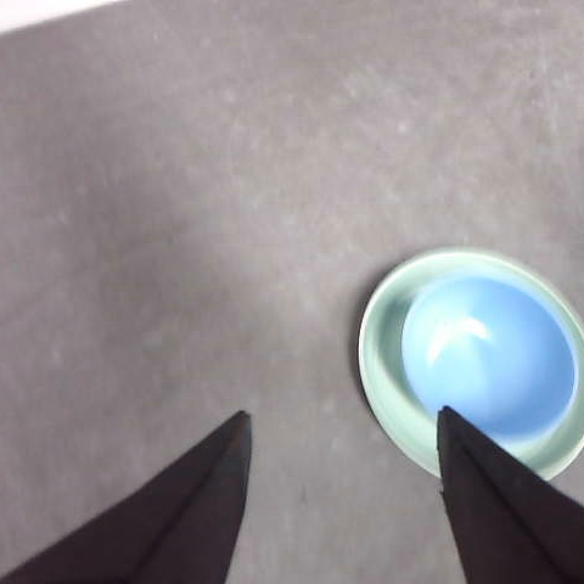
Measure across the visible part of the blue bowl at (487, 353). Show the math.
Actual size ≈ 13.6 cm
Edge pixels: (405, 321), (574, 389)
Apparent size = √((574 - 405)² + (389 - 321)²) = 182 px
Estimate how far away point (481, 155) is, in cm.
57.9
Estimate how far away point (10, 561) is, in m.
0.356
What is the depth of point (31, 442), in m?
0.389
